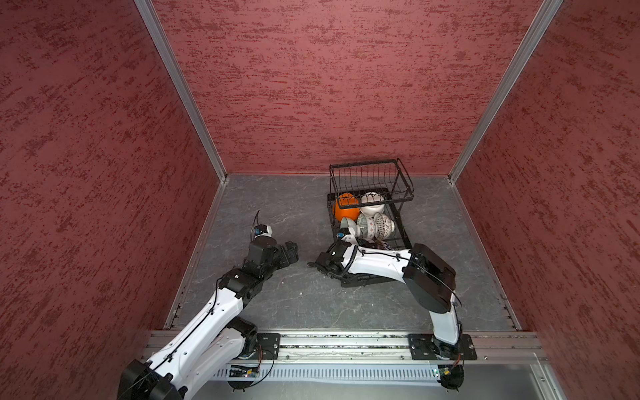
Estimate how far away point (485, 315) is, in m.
0.826
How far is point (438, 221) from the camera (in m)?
1.070
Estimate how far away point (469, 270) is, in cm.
92.8
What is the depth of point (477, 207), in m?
1.095
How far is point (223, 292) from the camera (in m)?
0.539
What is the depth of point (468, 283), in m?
0.895
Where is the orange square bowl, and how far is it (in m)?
(353, 214), 1.006 m
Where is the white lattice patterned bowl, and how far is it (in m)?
(384, 226), 0.920 m
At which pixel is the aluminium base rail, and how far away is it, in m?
(295, 346), 0.764 m
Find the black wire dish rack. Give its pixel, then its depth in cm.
(353, 186), 92.9 cm
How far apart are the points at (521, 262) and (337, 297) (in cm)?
65.4
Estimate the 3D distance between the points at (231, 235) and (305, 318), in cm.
45.9
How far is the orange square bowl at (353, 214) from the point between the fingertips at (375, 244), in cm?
18.8
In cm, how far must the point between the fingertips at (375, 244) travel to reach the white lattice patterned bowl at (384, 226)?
9.7
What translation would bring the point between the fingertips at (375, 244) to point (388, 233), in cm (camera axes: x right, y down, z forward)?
6.4, -2.9, 7.1
